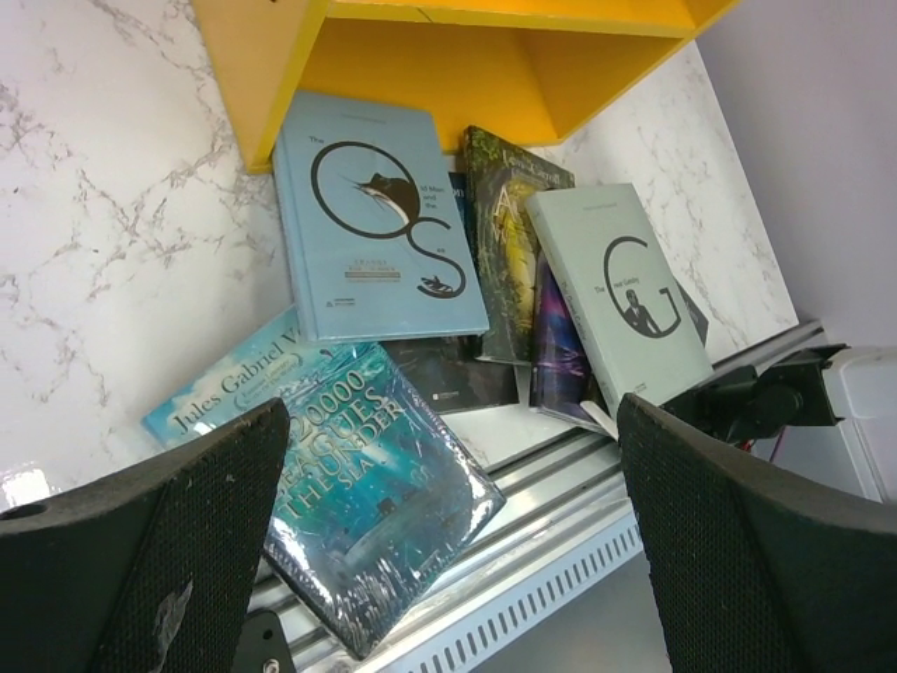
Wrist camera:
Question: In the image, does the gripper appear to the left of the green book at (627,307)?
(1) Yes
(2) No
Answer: 1

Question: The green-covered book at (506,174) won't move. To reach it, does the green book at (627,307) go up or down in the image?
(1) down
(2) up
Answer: 2

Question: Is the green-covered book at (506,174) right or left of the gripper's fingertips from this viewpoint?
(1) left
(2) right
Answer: 2

